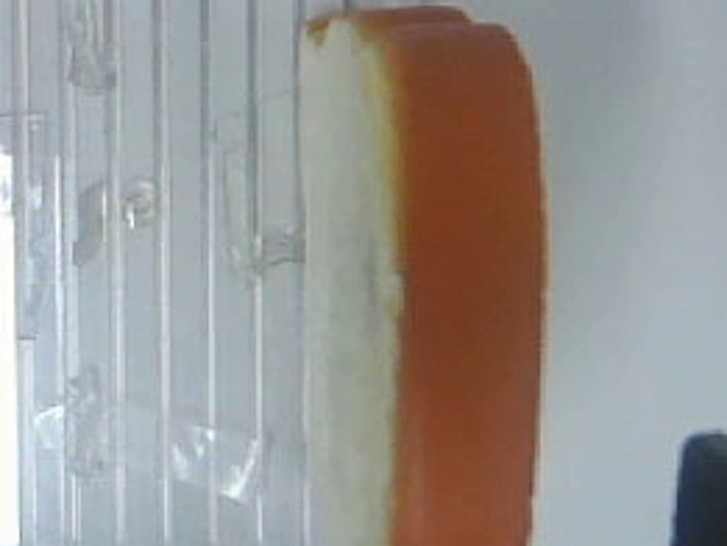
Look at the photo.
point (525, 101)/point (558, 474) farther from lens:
point (558, 474)
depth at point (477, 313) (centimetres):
18.8
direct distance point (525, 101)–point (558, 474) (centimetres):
15.7
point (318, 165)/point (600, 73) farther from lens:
point (600, 73)
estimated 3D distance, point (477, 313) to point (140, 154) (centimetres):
15.2
